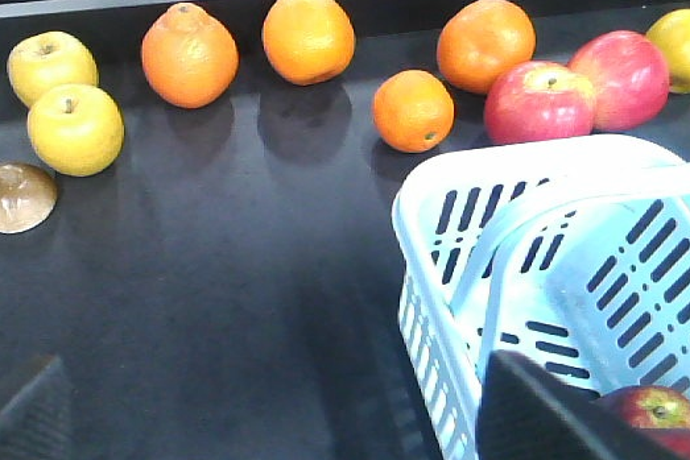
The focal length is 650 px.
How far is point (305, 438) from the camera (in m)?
0.462
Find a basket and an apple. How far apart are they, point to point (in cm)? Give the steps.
Basket: at (564, 252), depth ≈ 51.1 cm
Apple: at (626, 67), depth ≈ 59.3 cm
Gap in the image plane ≈ 18.7 cm
Depth gap = 59.3 - 51.1 = 8.2 cm
Distance = √(gap in the image plane² + depth gap²) = √(18.7² + 8.2²) = 20.4 cm
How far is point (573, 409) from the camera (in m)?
0.095
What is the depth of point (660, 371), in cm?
45.5
